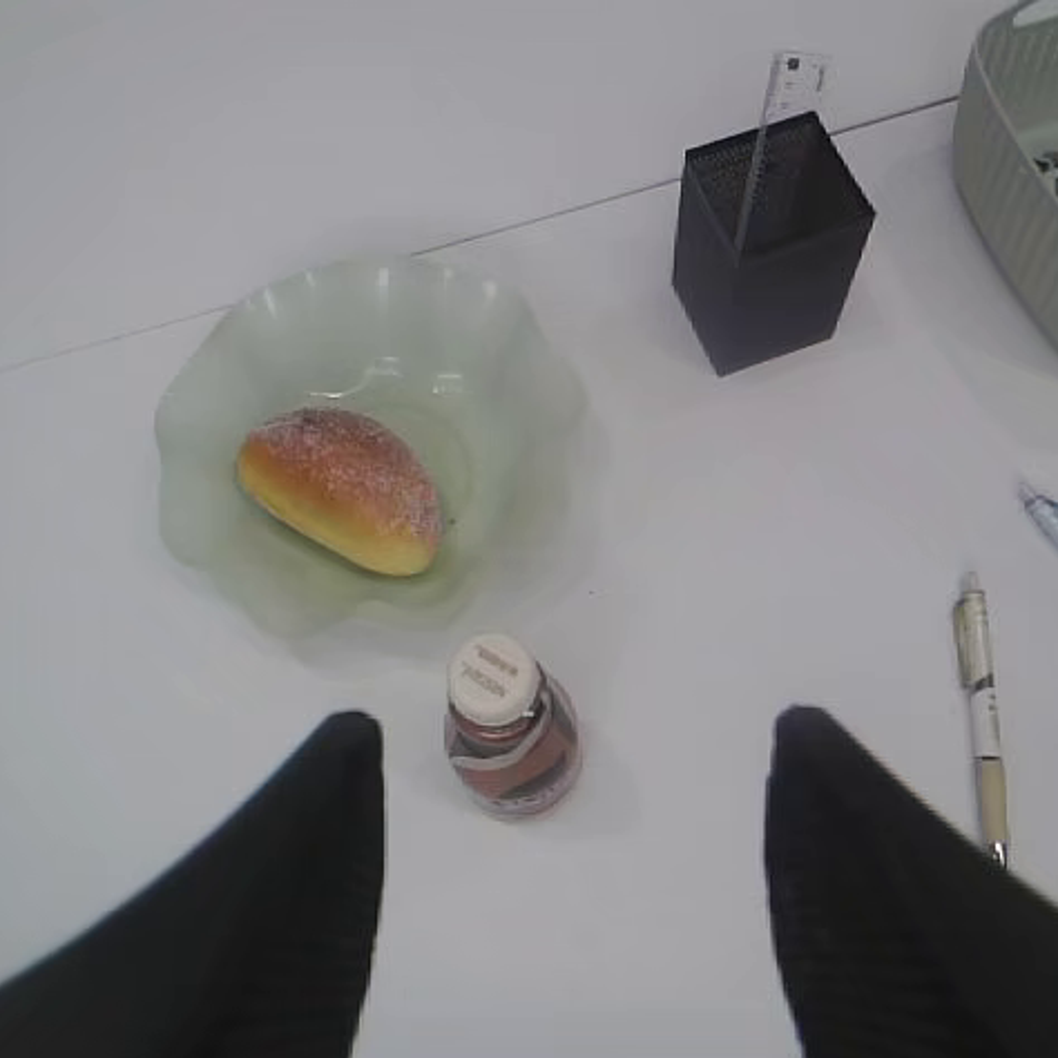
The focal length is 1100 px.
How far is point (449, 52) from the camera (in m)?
0.734
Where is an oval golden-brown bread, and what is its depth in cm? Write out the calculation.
Pixel: (326, 469)
Endpoints: (260, 428), (439, 538)
Size in pixels = sqrt((439 - 260)^2 + (538 - 428)^2) = 210 px
Real size: about 10.6 cm
Distance from the camera = focal length * real size / size in pixels = 1100 * 10.6 / 210 = 55.5 cm
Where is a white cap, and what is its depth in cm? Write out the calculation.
Pixel: (492, 670)
Endpoints: (494, 635), (494, 726)
Size in pixels = 726 - 635 = 91 px
Real size: about 3.2 cm
Distance from the camera = focal length * real size / size in pixels = 1100 * 3.2 / 91 = 38.7 cm
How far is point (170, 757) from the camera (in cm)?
54.5
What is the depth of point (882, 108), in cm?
69.8
